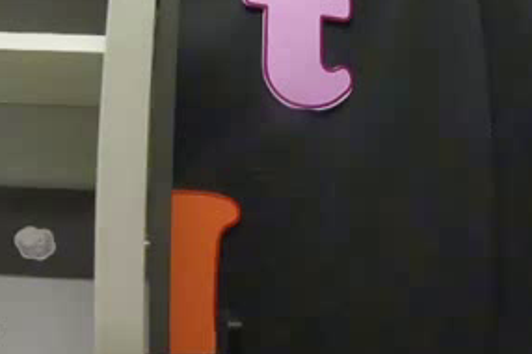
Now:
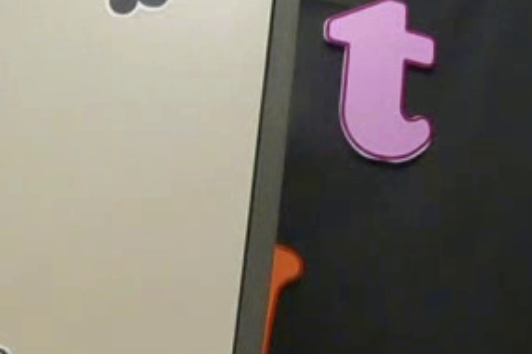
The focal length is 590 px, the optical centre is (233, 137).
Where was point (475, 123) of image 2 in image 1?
[392, 71]
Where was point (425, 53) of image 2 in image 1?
[341, 8]
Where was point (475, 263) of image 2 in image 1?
[401, 204]
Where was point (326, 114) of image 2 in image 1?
[250, 70]
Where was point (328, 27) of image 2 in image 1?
out of view
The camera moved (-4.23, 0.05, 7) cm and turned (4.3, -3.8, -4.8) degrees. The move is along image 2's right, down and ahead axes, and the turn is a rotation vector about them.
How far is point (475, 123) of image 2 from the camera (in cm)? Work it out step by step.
Match in image 1: (392, 71)
Lens distortion: too large to triangulate
Depth ≈ 83.8 cm
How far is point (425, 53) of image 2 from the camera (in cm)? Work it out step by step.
Match in image 1: (341, 8)
Lens distortion: too large to triangulate
Depth ≈ 85.3 cm
